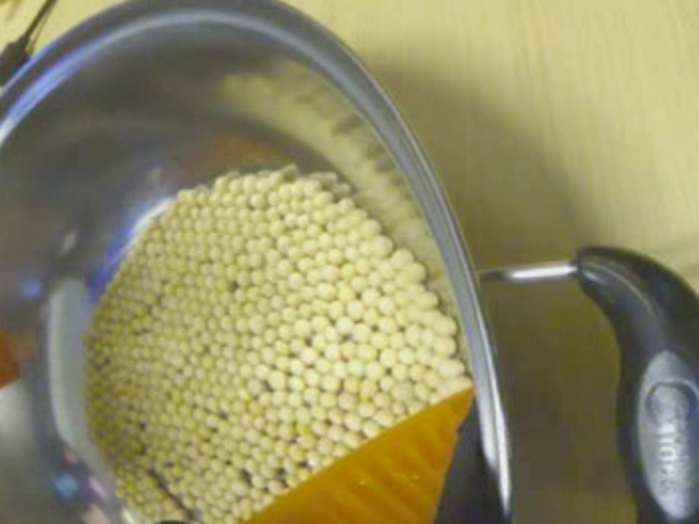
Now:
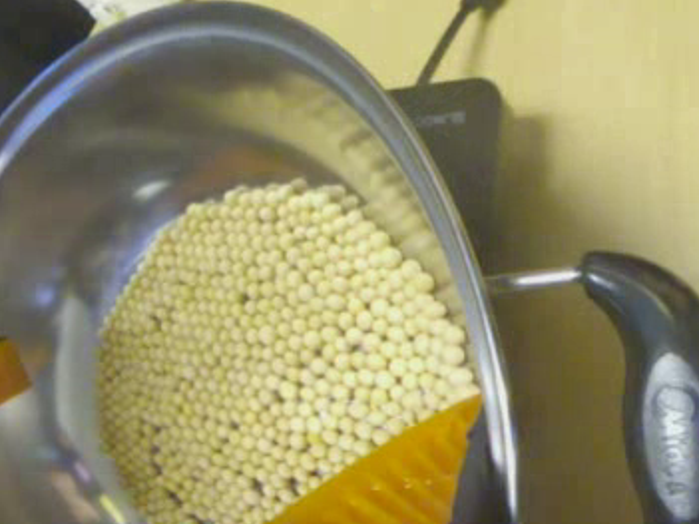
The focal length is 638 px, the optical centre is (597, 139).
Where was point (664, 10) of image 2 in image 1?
hidden
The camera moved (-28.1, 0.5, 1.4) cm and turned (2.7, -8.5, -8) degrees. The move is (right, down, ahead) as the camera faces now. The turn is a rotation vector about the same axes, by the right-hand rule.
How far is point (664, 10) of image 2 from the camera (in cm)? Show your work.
Same point in image 1: hidden, so can't triangulate
Depth ≈ 31.2 cm
